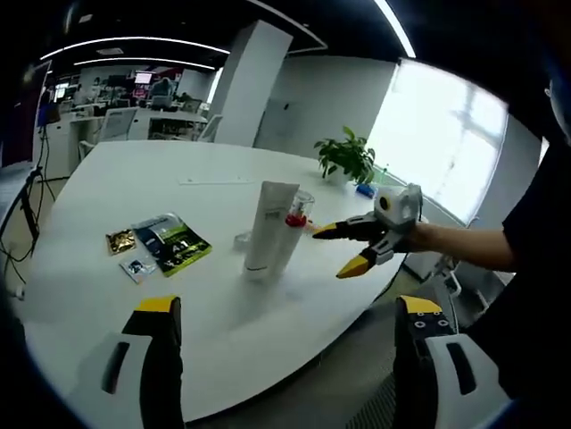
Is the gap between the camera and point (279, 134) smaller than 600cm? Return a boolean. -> True
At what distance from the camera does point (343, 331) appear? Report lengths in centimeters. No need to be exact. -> 28cm
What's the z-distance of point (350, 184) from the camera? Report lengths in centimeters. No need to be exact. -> 133cm
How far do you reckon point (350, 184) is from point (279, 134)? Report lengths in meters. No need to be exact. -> 2.62m
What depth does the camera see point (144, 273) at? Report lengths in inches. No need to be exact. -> 9in
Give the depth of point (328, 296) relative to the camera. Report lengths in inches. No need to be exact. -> 14in
